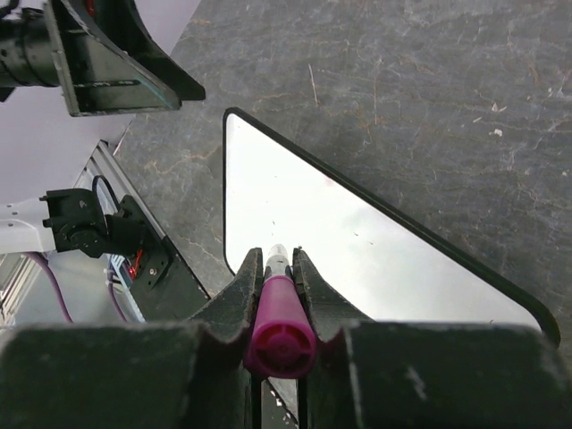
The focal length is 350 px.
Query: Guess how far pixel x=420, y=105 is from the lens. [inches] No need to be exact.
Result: about 14 inches
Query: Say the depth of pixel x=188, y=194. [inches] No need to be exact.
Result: about 22 inches
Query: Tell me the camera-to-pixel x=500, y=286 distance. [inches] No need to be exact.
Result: about 7 inches
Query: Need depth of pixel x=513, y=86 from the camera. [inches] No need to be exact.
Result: about 13 inches
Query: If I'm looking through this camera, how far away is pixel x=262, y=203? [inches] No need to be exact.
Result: about 13 inches
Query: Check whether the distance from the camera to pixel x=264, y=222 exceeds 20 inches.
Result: no
